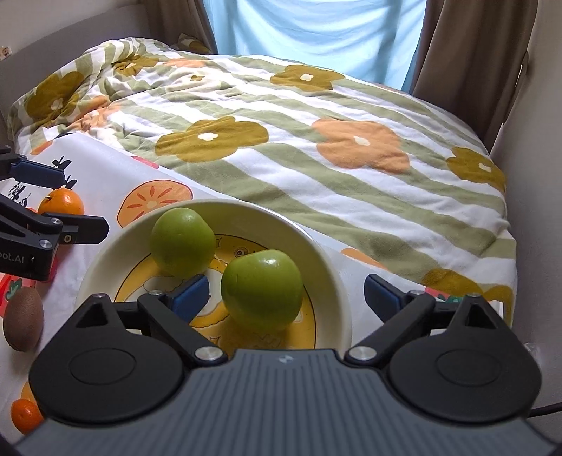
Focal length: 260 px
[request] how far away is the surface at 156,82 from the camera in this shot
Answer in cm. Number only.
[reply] 91.8
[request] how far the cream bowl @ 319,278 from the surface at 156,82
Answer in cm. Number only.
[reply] 111.4
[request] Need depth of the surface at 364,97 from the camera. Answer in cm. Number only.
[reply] 86.4
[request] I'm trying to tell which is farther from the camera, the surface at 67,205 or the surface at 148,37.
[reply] surface at 148,37
